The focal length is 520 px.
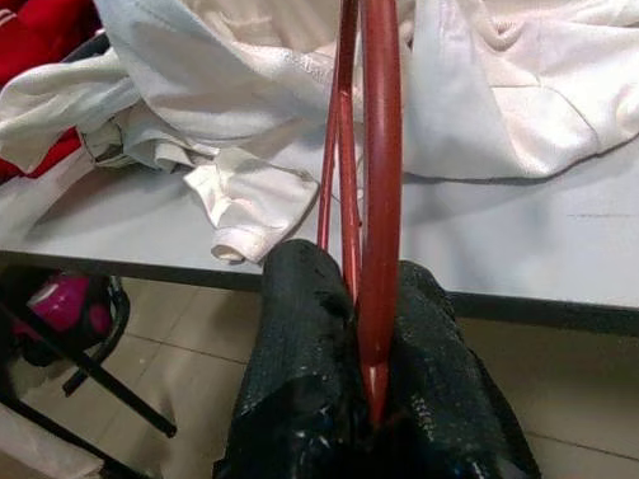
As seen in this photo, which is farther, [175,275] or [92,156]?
[92,156]

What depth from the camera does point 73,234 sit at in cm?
36.8

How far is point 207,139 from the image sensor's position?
0.995 feet

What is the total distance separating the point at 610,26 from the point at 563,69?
0.117ft

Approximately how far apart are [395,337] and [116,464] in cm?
108.2

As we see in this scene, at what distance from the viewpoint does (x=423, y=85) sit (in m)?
0.22

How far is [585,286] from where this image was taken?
0.18 meters

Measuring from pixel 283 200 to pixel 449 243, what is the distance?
95 mm

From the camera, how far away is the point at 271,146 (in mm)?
291

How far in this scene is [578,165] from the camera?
21.7 centimetres

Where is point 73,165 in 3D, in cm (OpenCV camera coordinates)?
(-22.7, -6.8, 47.0)

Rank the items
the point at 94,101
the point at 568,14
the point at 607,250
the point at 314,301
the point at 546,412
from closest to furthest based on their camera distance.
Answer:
the point at 314,301 → the point at 607,250 → the point at 568,14 → the point at 94,101 → the point at 546,412

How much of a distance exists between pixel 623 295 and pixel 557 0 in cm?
18.0

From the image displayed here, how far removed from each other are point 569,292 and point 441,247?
0.05 metres

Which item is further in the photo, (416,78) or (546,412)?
(546,412)

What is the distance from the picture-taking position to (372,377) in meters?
0.06

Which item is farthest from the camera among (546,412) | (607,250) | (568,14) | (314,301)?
(546,412)

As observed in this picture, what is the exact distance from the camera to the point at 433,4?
210 mm

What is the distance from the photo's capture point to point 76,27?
1.609ft

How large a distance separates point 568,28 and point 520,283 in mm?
127

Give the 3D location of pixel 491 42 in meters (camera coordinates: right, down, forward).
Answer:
(0.088, -0.102, 0.263)

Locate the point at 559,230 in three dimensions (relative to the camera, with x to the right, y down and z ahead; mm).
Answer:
(93, -3, 200)

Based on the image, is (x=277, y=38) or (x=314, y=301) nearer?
(x=314, y=301)
